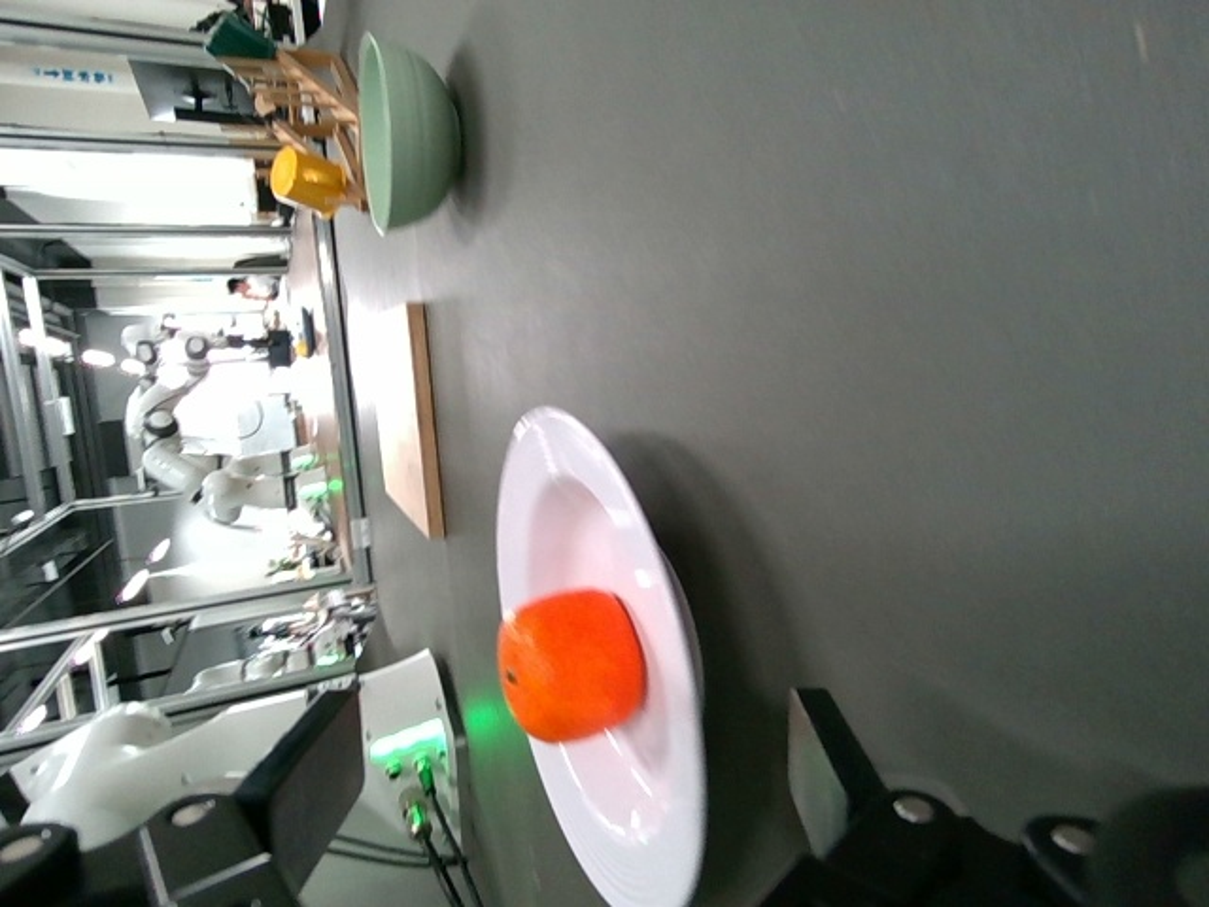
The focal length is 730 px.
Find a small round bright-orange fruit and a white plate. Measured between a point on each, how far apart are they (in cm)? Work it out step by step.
Small round bright-orange fruit: pixel (573, 669), depth: about 30.4 cm
White plate: pixel (628, 785), depth: about 32.2 cm
Offset in the image plane: about 6.1 cm
Depth offset = 32.2 - 30.4 = 1.8 cm
Distance = sqrt(offset in the image plane^2 + depth offset^2) = sqrt(6.1^2 + 1.8^2) = 6.4 cm
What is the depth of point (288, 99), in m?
0.997
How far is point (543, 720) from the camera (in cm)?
30.9
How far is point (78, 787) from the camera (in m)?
0.652
